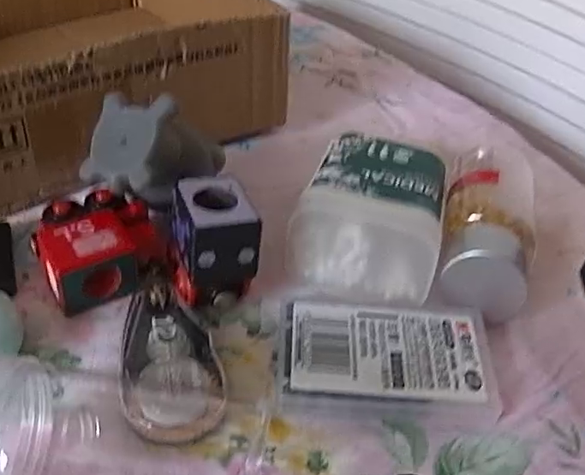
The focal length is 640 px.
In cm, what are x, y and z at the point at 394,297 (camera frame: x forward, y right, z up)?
(27.3, 4.4, -2.5)

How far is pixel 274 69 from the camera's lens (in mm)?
355

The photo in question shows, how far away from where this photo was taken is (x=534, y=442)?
0.229 m

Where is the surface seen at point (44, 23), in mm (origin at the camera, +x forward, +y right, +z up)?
(490, -200, 187)

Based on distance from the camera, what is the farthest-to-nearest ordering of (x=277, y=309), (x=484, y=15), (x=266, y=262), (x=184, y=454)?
(x=484, y=15) → (x=266, y=262) → (x=277, y=309) → (x=184, y=454)

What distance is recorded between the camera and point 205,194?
256mm

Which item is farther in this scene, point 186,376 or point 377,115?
point 377,115

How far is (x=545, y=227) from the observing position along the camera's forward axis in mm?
341

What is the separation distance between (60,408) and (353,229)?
13.6 cm

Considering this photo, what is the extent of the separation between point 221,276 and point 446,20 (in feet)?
1.474

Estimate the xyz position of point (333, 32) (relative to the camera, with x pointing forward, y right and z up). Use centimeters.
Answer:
(52.9, 3.9, 17.5)

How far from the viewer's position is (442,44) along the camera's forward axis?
60.8 centimetres

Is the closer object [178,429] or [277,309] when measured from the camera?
[178,429]

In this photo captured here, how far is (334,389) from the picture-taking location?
230mm

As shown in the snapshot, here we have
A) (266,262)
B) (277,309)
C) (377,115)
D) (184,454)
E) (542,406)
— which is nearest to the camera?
(184,454)

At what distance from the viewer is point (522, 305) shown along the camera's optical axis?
0.290m

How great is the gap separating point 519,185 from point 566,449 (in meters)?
0.126

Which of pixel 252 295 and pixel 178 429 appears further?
pixel 252 295

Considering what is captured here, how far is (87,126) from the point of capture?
309mm

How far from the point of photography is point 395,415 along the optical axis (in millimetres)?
232

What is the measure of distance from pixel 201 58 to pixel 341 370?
0.590 feet

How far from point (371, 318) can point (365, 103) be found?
0.690 feet

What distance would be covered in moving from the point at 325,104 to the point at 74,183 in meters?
0.181
